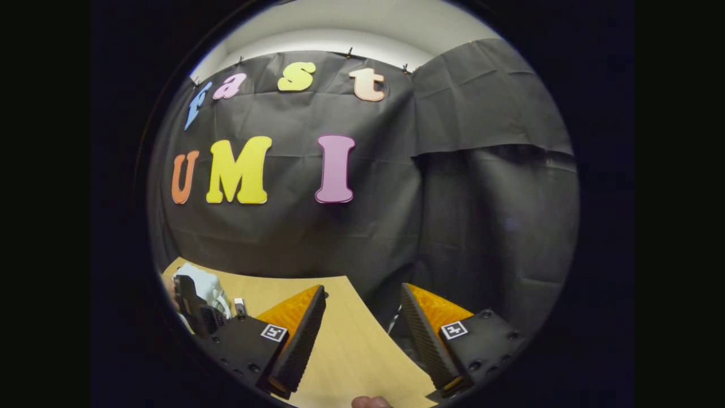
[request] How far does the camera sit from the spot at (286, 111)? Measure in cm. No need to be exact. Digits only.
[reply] 64
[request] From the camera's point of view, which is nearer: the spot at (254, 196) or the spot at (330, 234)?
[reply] spot at (254, 196)
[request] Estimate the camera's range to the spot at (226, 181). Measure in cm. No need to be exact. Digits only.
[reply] 61
